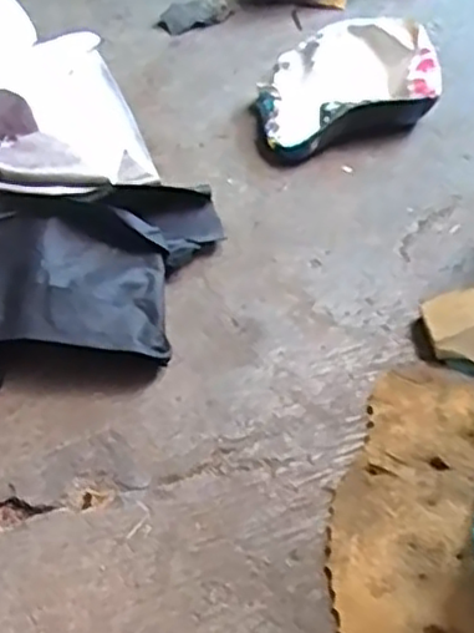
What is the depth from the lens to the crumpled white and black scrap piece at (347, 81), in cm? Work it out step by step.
Edge pixels: (255, 110), (437, 52)
Real size across the view: about 22.5 cm
Size in the image = sqrt((437 - 255)^2 + (110 - 52)^2) = 191 px
Focal length: about 770 px
Depth = focal length * real size / size in the image = 770 * 22.5 / 191 = 90.7 cm
